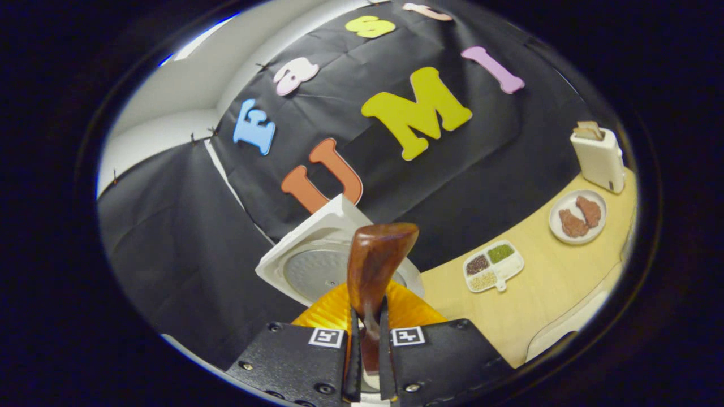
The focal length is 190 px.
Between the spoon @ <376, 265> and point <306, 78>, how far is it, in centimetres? 88.6 centimetres.
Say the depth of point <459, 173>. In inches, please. 23.7 inches.
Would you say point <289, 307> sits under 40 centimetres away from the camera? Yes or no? No.
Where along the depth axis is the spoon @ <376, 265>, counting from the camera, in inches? 3.2 inches.
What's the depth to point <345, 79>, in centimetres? 55.7 centimetres.
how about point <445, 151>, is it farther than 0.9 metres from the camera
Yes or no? No.
